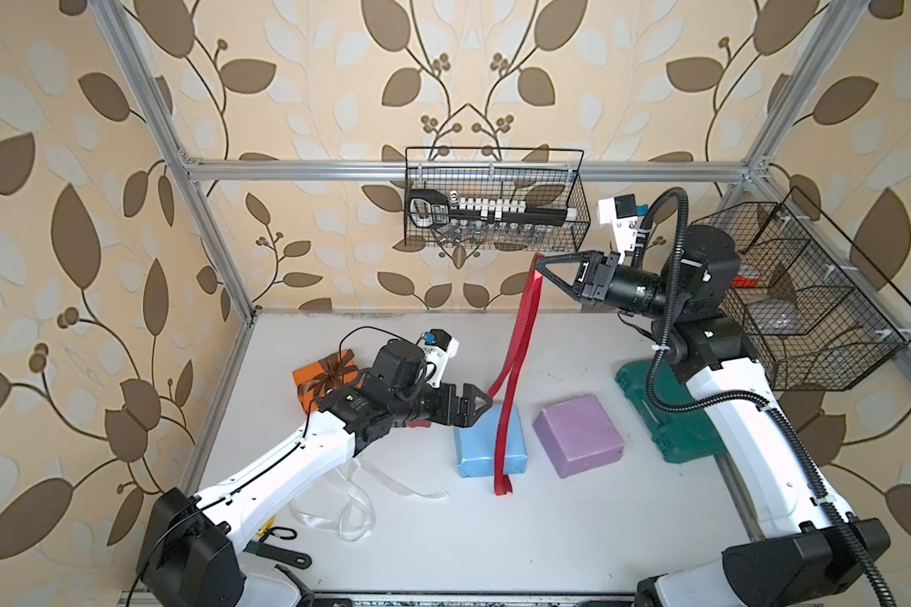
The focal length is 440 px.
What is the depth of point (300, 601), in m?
0.646
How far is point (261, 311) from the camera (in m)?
1.247
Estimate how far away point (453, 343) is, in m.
0.712
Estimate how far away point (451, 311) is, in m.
1.254
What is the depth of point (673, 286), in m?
0.486
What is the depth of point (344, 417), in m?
0.560
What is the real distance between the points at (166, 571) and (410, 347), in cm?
37.1
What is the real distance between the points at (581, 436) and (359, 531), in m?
0.481
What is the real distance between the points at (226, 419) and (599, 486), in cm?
84.8
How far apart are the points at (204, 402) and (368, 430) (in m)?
0.704
